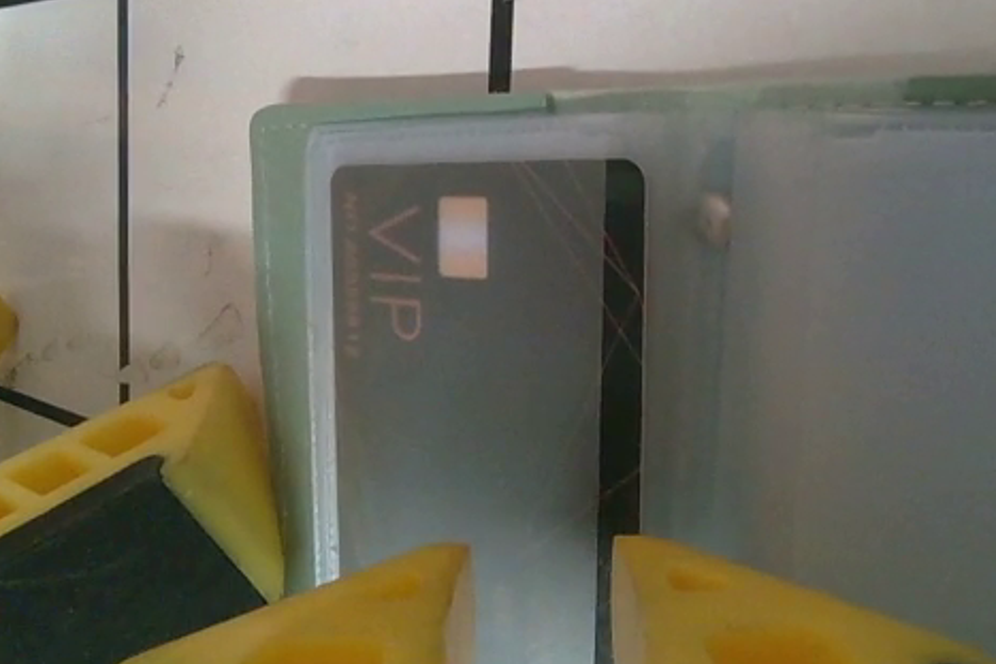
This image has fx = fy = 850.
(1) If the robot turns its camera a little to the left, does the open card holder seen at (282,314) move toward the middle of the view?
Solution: Yes
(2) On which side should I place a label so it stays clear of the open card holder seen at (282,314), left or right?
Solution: Right
